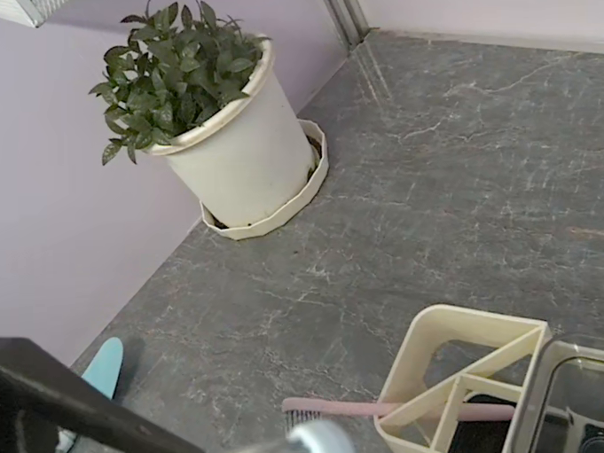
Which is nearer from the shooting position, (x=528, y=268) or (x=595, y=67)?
(x=528, y=268)

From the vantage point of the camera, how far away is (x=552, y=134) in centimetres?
54.0

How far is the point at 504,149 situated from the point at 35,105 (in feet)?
1.55

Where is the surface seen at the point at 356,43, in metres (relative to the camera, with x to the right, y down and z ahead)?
(0.077, -0.238, 0.851)

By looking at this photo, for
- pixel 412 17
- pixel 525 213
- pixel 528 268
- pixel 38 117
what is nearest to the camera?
pixel 528 268

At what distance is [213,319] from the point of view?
0.59m

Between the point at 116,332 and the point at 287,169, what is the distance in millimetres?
254

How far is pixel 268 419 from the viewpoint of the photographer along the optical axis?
0.49 meters

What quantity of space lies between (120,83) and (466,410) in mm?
425

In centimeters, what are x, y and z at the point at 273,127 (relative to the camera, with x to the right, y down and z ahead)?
(-2.7, -9.1, 59.7)

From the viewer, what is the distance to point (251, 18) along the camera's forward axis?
2.509 ft

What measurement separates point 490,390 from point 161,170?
0.53 metres

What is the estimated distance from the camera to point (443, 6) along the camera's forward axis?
0.72 meters

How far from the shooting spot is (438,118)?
24.76 inches

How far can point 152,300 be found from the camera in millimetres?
661

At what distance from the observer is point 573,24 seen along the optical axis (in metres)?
0.60

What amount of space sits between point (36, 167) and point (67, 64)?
0.353 feet

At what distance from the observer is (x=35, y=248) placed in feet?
2.16

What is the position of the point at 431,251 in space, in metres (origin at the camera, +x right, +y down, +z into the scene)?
(0.114, 0.021, 0.520)

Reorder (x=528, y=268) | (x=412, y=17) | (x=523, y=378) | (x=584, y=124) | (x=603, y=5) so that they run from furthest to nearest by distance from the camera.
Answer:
(x=412, y=17), (x=603, y=5), (x=584, y=124), (x=528, y=268), (x=523, y=378)

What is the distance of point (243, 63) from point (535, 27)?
31.6 cm

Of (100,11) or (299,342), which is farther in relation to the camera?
(100,11)

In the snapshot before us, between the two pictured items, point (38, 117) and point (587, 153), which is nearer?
point (587, 153)
